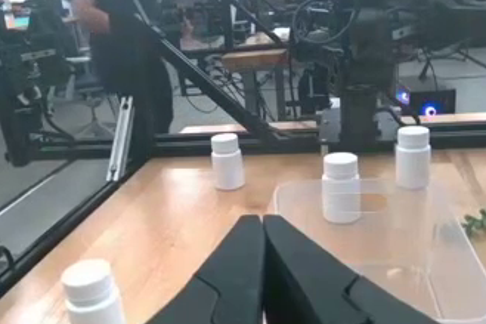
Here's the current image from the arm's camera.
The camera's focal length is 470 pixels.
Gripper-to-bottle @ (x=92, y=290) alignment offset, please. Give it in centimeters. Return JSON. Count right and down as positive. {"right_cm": -10.2, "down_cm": 14.7}
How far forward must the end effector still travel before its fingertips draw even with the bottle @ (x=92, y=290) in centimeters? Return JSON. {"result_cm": 18.6}
